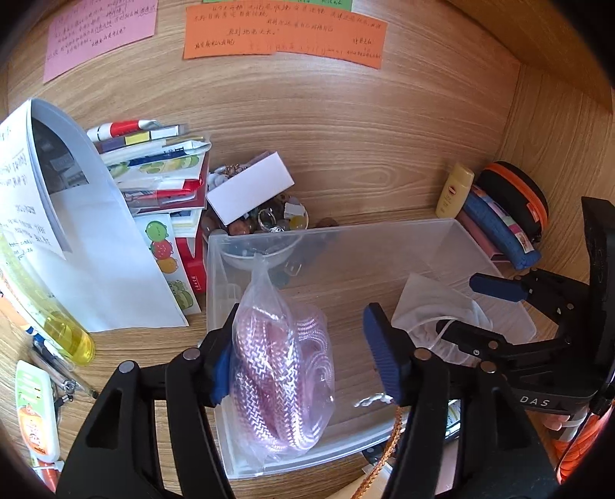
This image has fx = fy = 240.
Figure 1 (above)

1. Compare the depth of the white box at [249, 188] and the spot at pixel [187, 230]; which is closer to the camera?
The spot at pixel [187, 230]
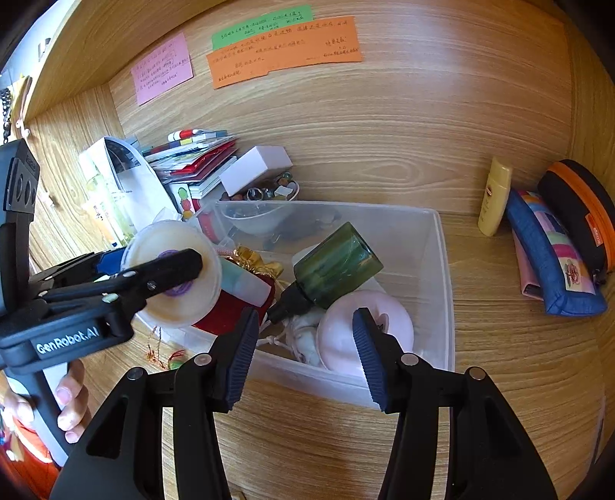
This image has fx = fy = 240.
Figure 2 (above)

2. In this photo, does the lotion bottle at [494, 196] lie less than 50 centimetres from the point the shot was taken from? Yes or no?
Yes
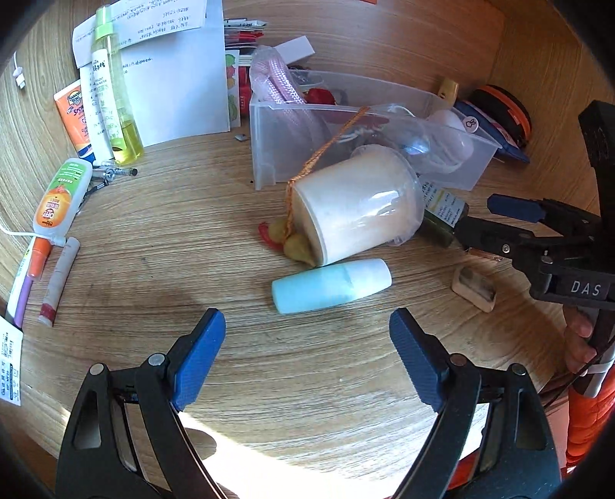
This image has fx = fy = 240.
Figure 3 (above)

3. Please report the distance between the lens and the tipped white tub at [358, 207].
11.7 centimetres
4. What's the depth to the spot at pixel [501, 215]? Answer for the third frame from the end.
28.0 centimetres
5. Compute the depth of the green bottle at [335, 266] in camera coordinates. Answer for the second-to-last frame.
15.3 centimetres
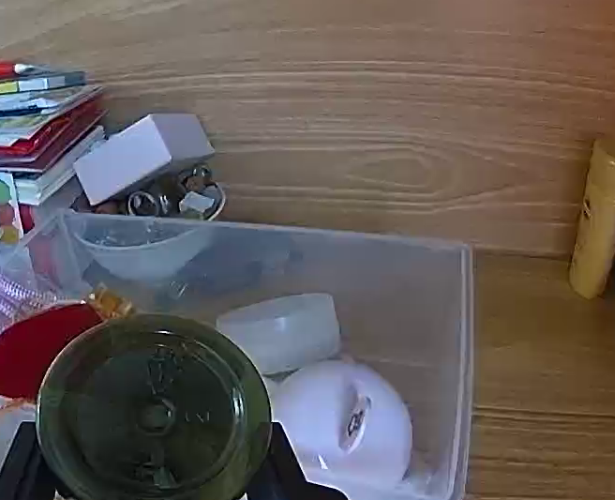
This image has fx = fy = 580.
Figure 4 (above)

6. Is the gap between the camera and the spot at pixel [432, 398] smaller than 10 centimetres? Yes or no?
No
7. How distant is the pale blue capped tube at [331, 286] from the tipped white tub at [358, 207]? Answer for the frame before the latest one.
4.5 centimetres
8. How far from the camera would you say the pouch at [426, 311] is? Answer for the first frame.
17.5 centimetres
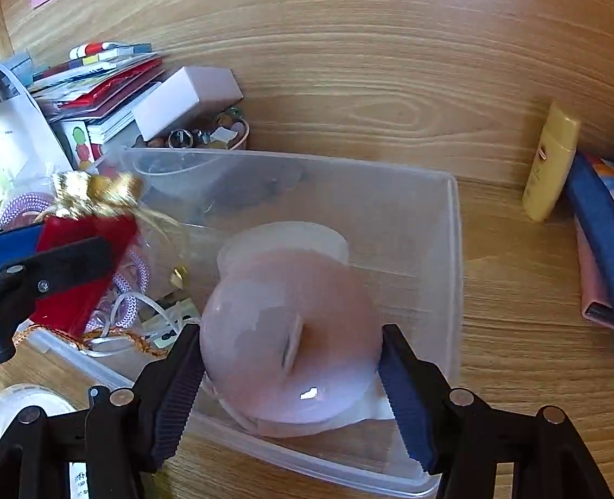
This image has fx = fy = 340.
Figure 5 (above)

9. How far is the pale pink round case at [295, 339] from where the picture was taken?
9.1 centimetres
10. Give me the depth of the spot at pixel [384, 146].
29.8 centimetres
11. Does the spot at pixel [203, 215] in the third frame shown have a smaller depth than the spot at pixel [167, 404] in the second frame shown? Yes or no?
No
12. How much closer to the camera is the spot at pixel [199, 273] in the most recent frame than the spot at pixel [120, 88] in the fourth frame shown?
17.9 centimetres
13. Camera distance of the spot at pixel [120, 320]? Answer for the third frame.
11.4 centimetres
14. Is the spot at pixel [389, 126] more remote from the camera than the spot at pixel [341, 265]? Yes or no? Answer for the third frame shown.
Yes
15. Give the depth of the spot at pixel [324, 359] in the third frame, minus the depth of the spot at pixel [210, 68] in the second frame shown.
-12.6 centimetres
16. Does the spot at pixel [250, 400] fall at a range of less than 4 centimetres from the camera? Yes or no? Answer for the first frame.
No
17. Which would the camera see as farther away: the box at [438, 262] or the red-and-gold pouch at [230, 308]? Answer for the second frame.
The red-and-gold pouch
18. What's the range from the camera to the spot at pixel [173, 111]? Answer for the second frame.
30.3 centimetres
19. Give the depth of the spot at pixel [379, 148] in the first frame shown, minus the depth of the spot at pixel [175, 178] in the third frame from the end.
8.1 centimetres
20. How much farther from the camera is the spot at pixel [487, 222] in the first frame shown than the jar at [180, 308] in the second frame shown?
16.4 centimetres
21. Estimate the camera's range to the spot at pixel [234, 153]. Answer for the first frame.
23.3 centimetres
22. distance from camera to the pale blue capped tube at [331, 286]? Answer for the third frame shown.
12.9 centimetres
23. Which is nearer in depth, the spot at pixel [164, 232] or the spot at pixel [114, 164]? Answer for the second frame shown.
The spot at pixel [164, 232]
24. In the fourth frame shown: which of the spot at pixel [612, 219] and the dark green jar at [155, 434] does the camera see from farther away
The spot at pixel [612, 219]
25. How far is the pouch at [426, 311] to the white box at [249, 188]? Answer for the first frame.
18.1 centimetres
